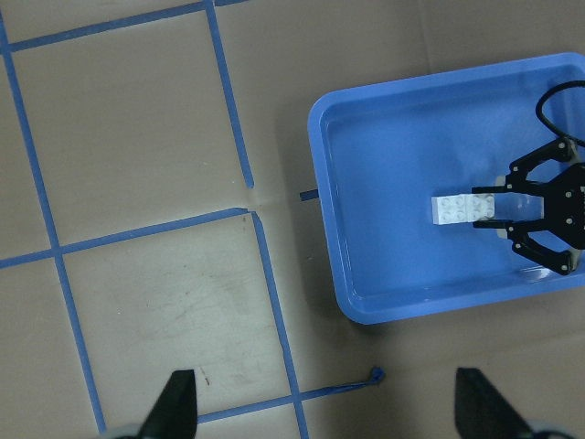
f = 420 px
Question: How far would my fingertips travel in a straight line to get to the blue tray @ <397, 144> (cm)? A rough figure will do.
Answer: The gap is 39 centimeters.

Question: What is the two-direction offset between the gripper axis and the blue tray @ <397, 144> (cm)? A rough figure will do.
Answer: The gripper should go 11 centimeters to the right and 11 centimeters up.

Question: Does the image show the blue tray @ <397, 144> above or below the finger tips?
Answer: In the image, the blue tray @ <397, 144> is above the finger tips.

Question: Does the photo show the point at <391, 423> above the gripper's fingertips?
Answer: No.

